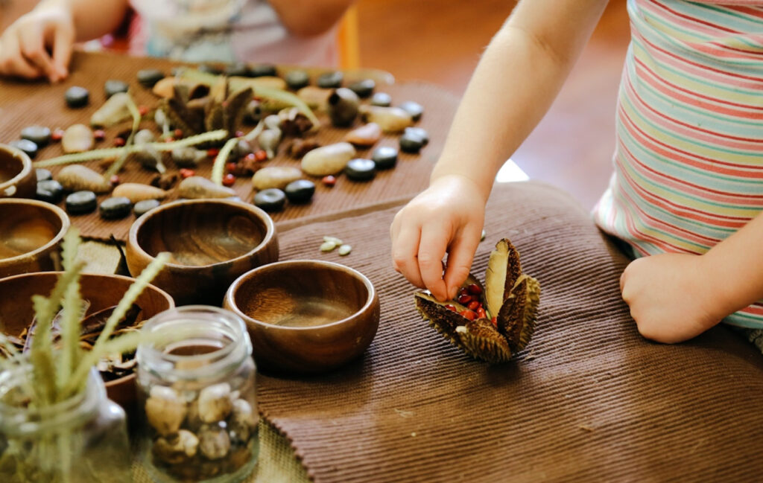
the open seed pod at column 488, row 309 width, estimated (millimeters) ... 74
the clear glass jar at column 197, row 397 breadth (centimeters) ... 6.9
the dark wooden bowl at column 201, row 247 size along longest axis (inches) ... 4.6
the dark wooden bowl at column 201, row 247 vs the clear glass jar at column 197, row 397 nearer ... clear glass jar
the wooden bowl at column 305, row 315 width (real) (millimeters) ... 112
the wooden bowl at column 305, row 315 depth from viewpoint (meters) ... 0.861
